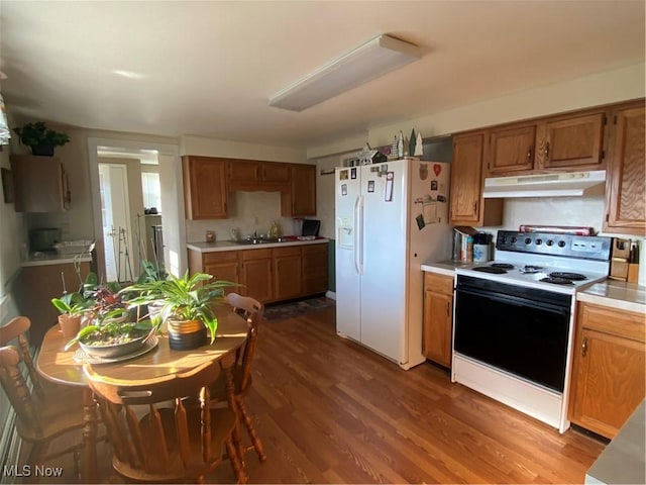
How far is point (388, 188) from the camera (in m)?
2.842
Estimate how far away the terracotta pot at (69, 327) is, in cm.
175.4
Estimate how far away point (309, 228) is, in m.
5.238
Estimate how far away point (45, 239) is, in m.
3.432
